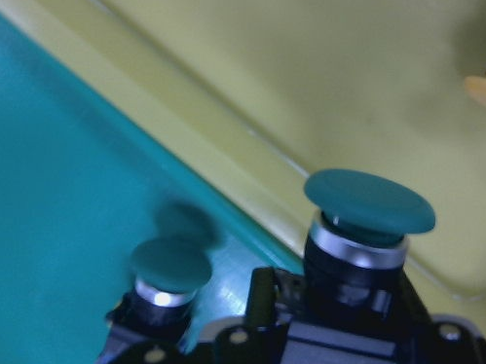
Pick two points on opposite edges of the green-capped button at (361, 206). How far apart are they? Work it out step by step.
Physical span ≈ 4.0 cm
Edge pixels: (305, 187), (430, 229)
Span in the image = √((430 - 305)² + (229 - 187)²) = 132 px
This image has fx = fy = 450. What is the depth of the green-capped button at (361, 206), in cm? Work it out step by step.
Depth = focal length × physical span / span in the image = 450 × 4.0 / 132 = 13.6 cm
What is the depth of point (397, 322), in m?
0.130
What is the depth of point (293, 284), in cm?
14.4
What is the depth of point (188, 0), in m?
0.214
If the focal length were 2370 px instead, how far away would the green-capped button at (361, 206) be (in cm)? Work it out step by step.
Depth = focal length × physical span / span in the image = 2370 × 4.0 / 132 = 71.8 cm
